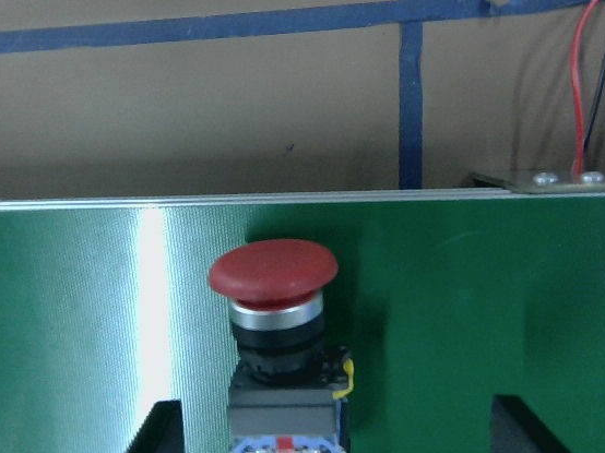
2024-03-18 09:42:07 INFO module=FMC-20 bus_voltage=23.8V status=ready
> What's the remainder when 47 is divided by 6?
The remainder is 5, since 6 times 7 is 42.
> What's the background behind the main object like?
A flat green surface
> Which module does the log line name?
FMC-20
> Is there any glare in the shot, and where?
Yes, a bright vertical streak on the left
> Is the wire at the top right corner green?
No, it's red, with a dark one beside it
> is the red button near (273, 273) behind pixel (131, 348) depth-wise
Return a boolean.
False
